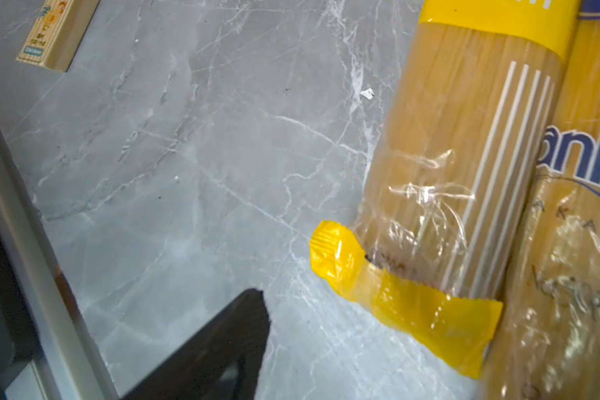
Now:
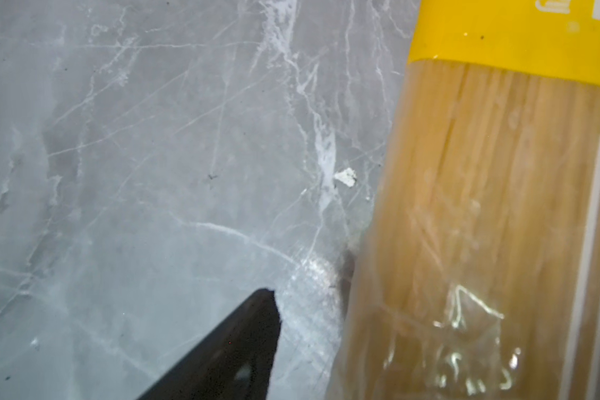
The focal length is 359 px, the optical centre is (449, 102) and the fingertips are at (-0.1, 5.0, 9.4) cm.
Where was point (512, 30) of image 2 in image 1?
[471, 6]
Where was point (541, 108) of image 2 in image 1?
[484, 48]
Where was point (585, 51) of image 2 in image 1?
[510, 18]
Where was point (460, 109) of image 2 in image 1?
[441, 49]
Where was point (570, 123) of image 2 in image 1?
[500, 56]
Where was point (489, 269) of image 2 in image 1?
[445, 125]
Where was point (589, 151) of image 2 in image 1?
[506, 71]
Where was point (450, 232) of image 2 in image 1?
[429, 112]
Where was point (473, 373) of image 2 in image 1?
[431, 174]
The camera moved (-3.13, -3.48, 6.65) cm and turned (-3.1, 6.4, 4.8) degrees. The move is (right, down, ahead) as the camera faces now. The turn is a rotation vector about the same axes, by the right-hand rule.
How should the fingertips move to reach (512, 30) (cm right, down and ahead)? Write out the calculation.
In image 1: (471, 6)
Lens distortion: small
With the camera's turn undone = (471, 6) rotated by (3.1, -6.4, -4.8) degrees = (422, -15)
Shift in x = 422 - 512 = -90 px
Pixels from centre = 422 - 449 = -27 px
Depth = (focal length × move right - pixels from centre × move ahead) / shift = (359 × (-3.13) - (-27) × 6.65) / (-90) = (-1123.67 - (-179.55)) / (-90) = -944.12 / (-90) = 10.5 cm
Right of the camera = (x - centre x) × depth / focal length = (512 - 449) × 10.5 / 359 = 1.8 cm
Down from the camera = (y - centre y) × depth / focal length = (30 - 102) × 10.5 / 359 = -2.1 cm
From the fingertips = (right, down, depth) - fingertips = (1.8, -2.1, 10.5) - (-0.1, 5.0, 9.4) = (1.9, -7.1, 1.1) cm
Is that point where the fingertips would close? no
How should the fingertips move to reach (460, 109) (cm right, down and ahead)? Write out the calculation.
In image 1: (441, 49)
Lens distortion: small, but non-square pixels can throw off triangulation
Estimated depth ≈ 9.1 cm
Right of the camera = (x - centre x) × depth / focal length = (460 - 449) × 9.1 / 359 = 0.3 cm
Down from the camera = (y - centre y) × depth / focal length = (109 - 102) × 9.1 / 359 = 0.2 cm
From the fingertips = (right, down, depth) - fingertips = (0.3, 0.2, 9.1) - (-0.1, 5.0, 9.4) = (0.4, -4.8, -0.3) cm
Is that point where the fingertips would close? no
